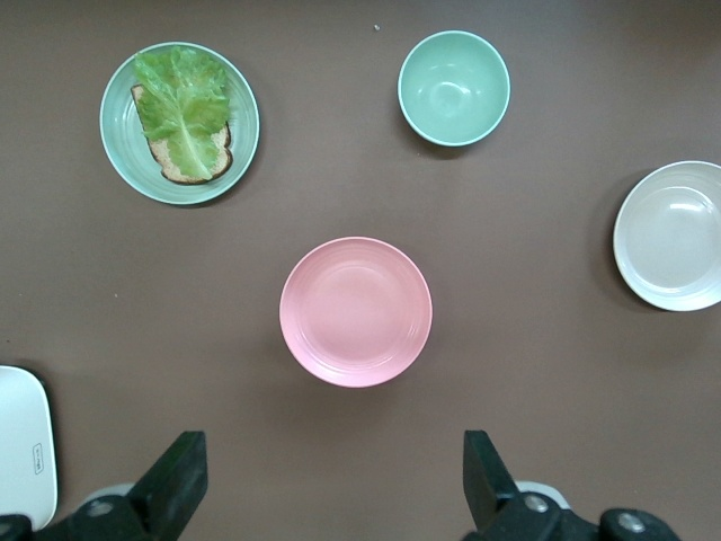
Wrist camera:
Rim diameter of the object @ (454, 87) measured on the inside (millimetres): 127
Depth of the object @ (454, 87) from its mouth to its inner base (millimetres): 27
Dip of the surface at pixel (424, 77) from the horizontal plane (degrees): 19
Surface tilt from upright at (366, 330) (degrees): 89
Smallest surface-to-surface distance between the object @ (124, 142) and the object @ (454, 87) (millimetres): 177
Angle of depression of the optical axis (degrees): 86
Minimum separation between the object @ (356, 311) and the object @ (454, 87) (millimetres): 142
